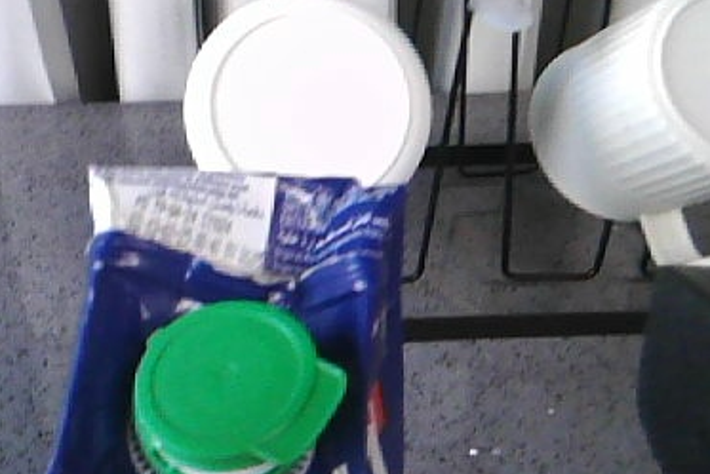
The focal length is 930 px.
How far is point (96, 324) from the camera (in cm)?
16.2
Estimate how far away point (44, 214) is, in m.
0.480
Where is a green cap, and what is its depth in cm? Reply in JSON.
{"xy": [238, 396], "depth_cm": 14.9}
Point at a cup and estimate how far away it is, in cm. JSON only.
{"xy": [705, 98], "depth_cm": 32.2}
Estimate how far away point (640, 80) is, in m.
0.326
